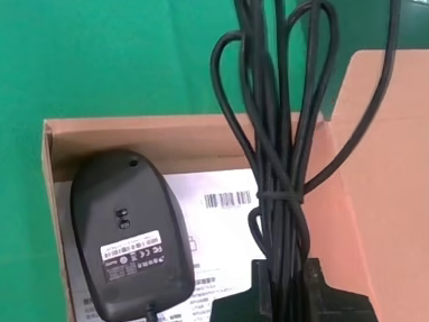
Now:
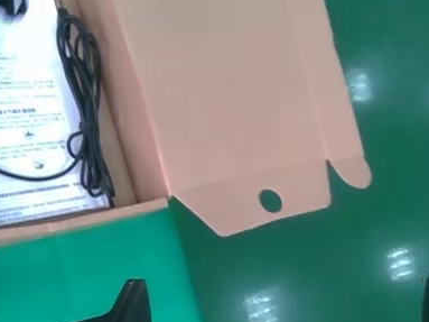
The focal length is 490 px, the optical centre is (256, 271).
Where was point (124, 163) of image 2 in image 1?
out of view
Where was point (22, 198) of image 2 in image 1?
out of view
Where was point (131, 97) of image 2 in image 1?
out of view
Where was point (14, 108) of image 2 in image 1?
out of view
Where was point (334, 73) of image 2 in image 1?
out of view
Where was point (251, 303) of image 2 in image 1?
out of view
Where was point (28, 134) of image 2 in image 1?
out of view
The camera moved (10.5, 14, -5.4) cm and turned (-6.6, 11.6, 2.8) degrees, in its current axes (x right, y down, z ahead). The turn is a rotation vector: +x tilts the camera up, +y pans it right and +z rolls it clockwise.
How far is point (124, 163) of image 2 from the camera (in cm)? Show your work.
In image 1: out of view, so can't triangulate
Depth ≈ 41.3 cm
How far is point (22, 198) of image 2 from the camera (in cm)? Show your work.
In image 1: out of view, so can't triangulate
Depth ≈ 36.6 cm
